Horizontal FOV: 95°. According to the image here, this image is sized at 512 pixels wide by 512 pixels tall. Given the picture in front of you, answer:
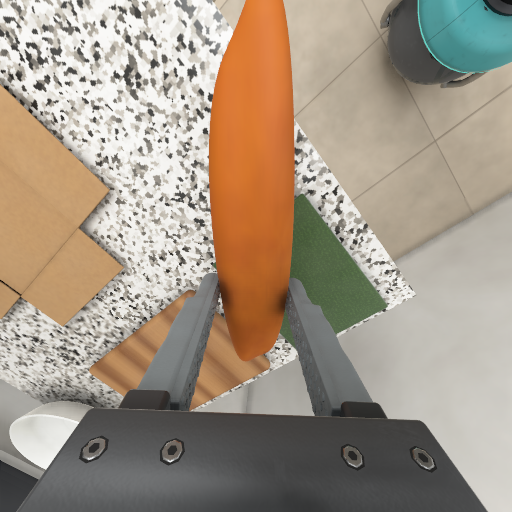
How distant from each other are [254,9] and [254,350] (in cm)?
18.2

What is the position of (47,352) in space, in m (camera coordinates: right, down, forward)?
(-0.304, 0.141, 0.339)

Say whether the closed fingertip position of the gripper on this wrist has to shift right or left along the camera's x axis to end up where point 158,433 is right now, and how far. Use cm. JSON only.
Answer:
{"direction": "left", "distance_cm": 1.8}

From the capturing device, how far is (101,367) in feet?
1.052

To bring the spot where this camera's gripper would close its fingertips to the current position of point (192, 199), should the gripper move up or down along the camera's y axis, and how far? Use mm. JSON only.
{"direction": "up", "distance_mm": 78}

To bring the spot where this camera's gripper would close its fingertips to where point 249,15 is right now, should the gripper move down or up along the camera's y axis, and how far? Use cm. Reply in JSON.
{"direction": "up", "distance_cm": 11.5}

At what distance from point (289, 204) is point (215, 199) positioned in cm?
3.9

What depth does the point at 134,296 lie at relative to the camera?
11.19 inches

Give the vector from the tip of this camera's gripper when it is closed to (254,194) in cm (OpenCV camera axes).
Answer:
(0.2, -5.1, -5.5)

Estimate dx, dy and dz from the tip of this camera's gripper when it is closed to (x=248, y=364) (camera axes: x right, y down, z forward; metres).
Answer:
(-0.007, 0.117, 0.130)

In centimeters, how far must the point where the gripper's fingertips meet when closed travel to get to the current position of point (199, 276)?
11.7

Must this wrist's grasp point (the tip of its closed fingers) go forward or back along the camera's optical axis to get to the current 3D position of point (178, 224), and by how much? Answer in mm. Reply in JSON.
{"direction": "forward", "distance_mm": 74}

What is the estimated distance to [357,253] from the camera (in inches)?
9.44

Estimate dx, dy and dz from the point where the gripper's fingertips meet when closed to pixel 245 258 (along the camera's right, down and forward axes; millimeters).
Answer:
(-3, -20, -39)

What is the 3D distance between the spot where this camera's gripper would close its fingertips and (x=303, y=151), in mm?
128

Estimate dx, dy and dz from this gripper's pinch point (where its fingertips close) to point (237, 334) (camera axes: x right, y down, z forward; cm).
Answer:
(-1.0, 3.1, -1.0)

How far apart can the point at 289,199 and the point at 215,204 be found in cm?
3.9

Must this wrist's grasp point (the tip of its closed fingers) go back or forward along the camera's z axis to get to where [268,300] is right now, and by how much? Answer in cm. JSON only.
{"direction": "back", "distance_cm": 2.7}

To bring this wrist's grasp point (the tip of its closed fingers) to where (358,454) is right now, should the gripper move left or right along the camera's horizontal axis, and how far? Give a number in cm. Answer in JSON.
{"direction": "right", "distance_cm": 2.4}

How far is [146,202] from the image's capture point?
0.768 ft
